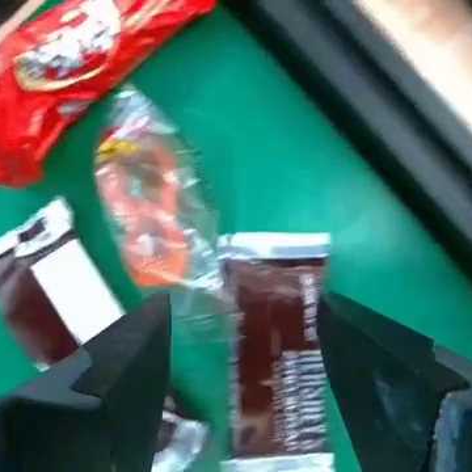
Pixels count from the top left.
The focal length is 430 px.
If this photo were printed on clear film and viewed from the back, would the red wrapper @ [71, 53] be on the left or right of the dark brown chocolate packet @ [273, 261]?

right

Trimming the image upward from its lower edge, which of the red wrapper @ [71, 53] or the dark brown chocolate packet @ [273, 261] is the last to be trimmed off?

the red wrapper

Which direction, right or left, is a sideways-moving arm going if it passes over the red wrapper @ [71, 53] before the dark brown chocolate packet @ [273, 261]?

right

